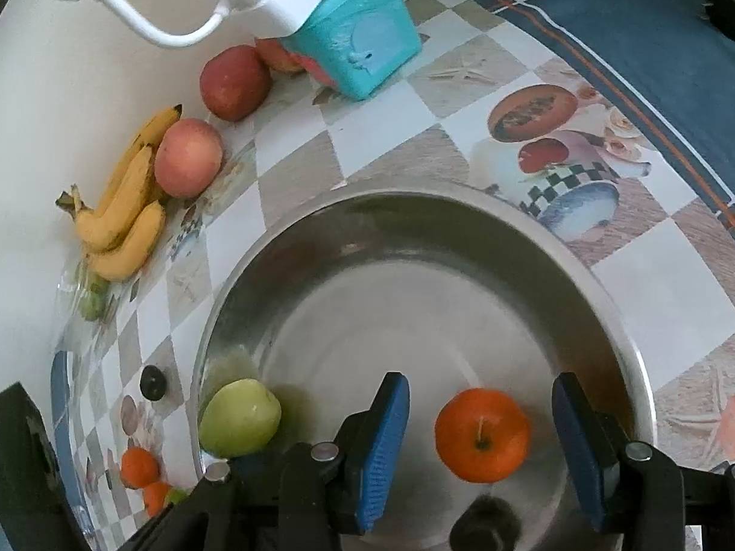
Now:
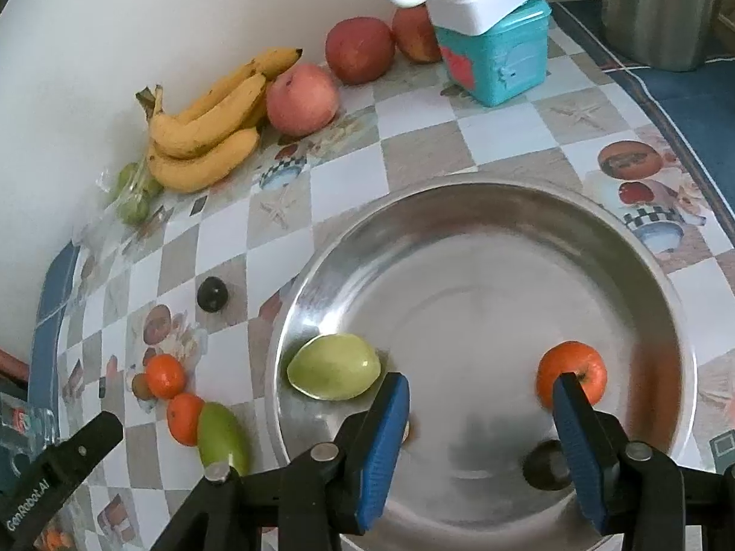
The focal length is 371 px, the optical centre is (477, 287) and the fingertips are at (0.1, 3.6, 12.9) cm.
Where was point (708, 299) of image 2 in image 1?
[670, 282]
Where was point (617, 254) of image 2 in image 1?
[514, 249]
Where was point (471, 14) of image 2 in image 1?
[275, 14]
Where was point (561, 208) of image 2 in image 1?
[429, 209]
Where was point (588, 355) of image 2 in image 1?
[489, 404]
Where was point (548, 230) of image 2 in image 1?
[428, 239]
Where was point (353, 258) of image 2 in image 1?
[240, 328]
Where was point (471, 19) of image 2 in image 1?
[278, 19]
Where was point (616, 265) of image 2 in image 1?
[517, 264]
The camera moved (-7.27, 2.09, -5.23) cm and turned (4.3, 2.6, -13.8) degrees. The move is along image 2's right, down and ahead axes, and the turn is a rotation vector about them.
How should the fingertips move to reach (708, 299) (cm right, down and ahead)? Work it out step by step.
In image 1: (670, 282)
Lens distortion: too large to triangulate
Depth by eye ≈ 20.4 cm
Right of the camera ≈ 14.7 cm
Down from the camera ≈ 0.8 cm
From the fingertips = (right, down, depth) − fingertips = (14.7, 0.8, 20.4) − (0.1, 3.6, 12.9) = (14.6, -2.8, 7.5) cm
Would closing now pinch that exact spot? no
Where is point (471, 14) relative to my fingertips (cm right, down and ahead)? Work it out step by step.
In image 1: (275, 14)
Lens distortion: too large to triangulate
Depth by eye ≈ 19.3 cm
Right of the camera ≈ -0.4 cm
Down from the camera ≈ -17.7 cm
From the fingertips = (right, down, depth) − fingertips = (-0.4, -17.7, 19.3) − (0.1, 3.6, 12.9) = (-0.5, -21.3, 6.4) cm
Would closing now pinch that exact spot? no
